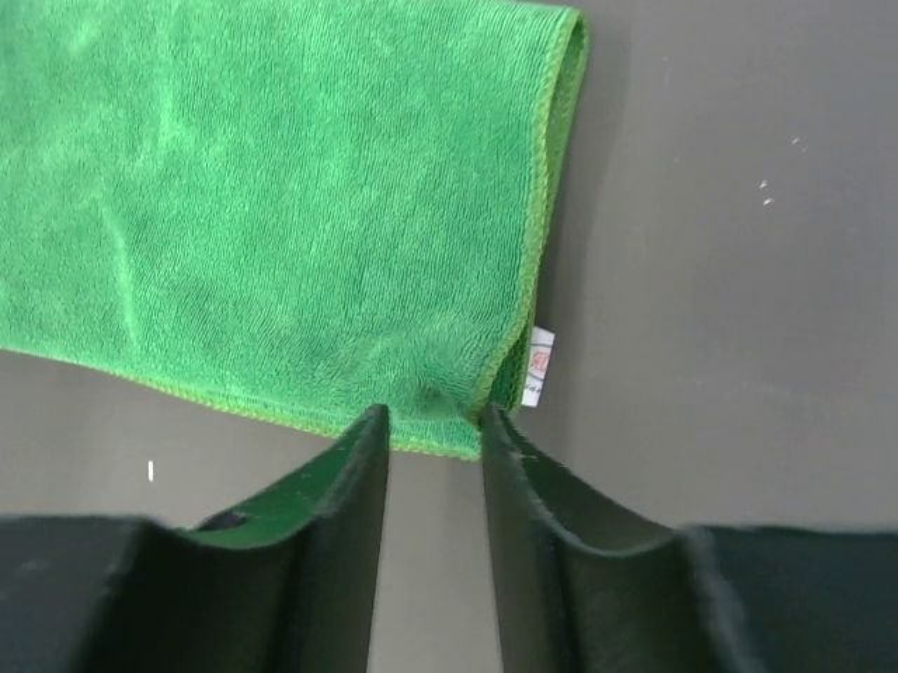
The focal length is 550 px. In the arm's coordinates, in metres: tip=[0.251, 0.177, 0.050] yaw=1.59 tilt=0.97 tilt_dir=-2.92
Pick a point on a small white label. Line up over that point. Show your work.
Small white label: pixel (543, 340)
Going straight down, the gripper lands at: (453, 411)
Gap right in the picture ≈ 0.025 m
Gap up in the picture ≈ 0.024 m
Picture right, in the arm's axes = (cos(yaw), sin(yaw)) = (cos(1.59), sin(1.59)) = (-0.019, 1.000)
Picture up, in the arm's axes = (-sin(yaw), cos(yaw)) = (-1.000, -0.019)
Move = gap right × picture right + gap up × picture up = 0.025 × (-0.019, 1.000) + 0.024 × (-1.000, -0.019) = (-0.024, 0.025) m
Goal = tip + move = (0.251, 0.177) + (-0.024, 0.025) = (0.227, 0.202) m
Distance to move = √((-0.024)² + 0.025²) = 0.035 m
Lined up before moving (within 0.02 m)? 0.035 ≥ 0.02, so no
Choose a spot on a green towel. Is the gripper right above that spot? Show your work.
Green towel: pixel (275, 206)
Going straight down, the gripper lands at: (453, 411)
Gap right in the picture ≈ -0.066 m
Gap up in the picture ≈ 0.070 m
Picture right, in the arm's axes = (cos(yaw), sin(yaw)) = (cos(1.59), sin(1.59)) = (-0.019, 1.000)
Picture up, in the arm's axes = (-sin(yaw), cos(yaw)) = (-1.000, -0.019)
Move = gap right × picture right + gap up × picture up = -0.066 × (-0.019, 1.000) + 0.070 × (-1.000, -0.019) = (-0.069, -0.067) m
Goal = tip + move = (0.251, 0.177) + (-0.069, -0.067) = (0.182, 0.110) m
Distance to move = √((-0.069)² + (-0.067)²) = 0.096 m
Lined up (within 0.02 m)? 0.096 ≥ 0.02, so no
